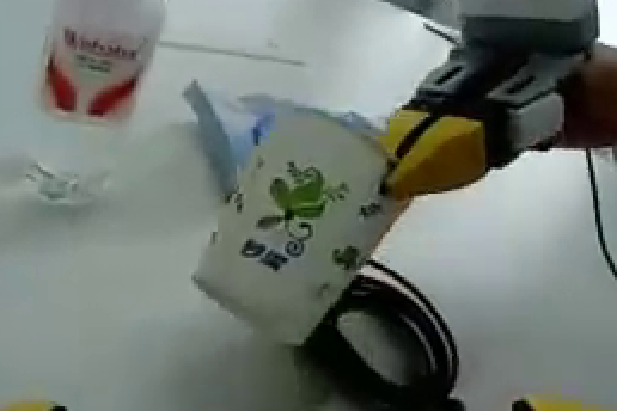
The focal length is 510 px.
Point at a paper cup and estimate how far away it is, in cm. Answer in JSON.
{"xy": [309, 211], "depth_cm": 19.3}
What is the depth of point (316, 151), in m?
0.194
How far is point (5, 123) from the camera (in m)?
0.296
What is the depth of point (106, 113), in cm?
23.7
